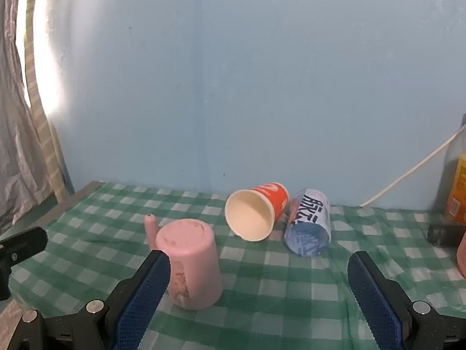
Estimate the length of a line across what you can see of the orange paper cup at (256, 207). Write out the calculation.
True span ≈ 8.5 cm
Endpoints: (252, 189), (264, 239)
Apparent span = √((264 - 252)² + (239 - 189)²) = 51 px
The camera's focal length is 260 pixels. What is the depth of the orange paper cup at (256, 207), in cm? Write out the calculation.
Depth = focal length × true span / apparent span = 260 × 8.5 / 51 = 43.3 cm
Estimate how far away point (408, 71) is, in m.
0.387
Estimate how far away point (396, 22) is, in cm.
35.0
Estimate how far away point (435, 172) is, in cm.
45.4
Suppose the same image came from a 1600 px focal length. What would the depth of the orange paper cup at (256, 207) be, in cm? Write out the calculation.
Depth = focal length × true span / apparent span = 1600 × 8.5 / 51 = 266.7 cm
